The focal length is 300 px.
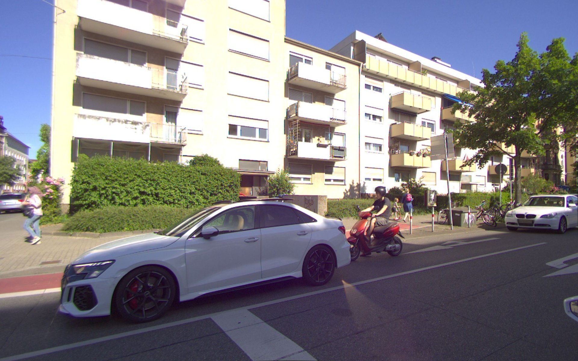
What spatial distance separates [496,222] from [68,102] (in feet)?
71.9

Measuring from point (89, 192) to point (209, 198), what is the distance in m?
4.81

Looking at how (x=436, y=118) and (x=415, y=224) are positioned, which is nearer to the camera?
(x=415, y=224)

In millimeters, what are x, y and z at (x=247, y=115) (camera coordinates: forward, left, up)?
(20174, 2964, 4368)

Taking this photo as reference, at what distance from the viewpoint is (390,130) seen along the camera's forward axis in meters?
28.3

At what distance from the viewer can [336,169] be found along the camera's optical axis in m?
25.0

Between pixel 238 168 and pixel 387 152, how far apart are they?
16.0 metres

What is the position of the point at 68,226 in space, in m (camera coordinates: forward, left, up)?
(10.03, 7.53, -1.42)

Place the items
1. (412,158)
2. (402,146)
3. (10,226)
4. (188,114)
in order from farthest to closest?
(402,146), (412,158), (188,114), (10,226)

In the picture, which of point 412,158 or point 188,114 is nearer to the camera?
point 188,114

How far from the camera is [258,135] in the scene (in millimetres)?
24488

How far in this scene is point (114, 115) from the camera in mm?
16070

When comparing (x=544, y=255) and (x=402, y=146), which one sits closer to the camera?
(x=544, y=255)

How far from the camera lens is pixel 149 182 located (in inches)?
506

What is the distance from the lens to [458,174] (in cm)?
3476

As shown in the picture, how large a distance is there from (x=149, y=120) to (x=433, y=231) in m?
15.5

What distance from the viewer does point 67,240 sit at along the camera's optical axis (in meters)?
9.03

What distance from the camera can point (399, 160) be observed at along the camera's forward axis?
2728 centimetres

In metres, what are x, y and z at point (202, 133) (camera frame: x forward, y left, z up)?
(18.48, 5.52, 2.94)

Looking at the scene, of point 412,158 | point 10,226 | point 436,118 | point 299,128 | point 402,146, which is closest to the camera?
point 10,226

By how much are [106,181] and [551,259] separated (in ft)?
46.9

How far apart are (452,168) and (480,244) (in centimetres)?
2878

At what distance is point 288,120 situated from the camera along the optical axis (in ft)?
73.5
